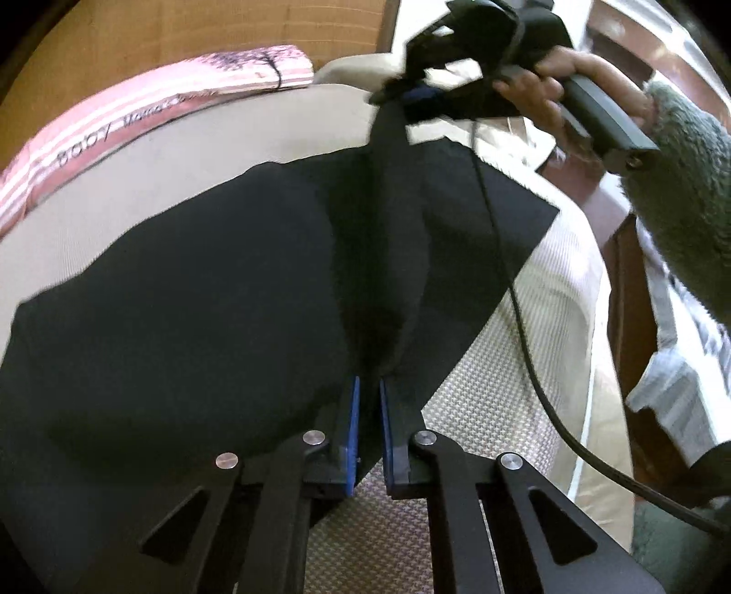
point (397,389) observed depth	0.103 m
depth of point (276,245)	0.173 m
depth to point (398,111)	0.201 m
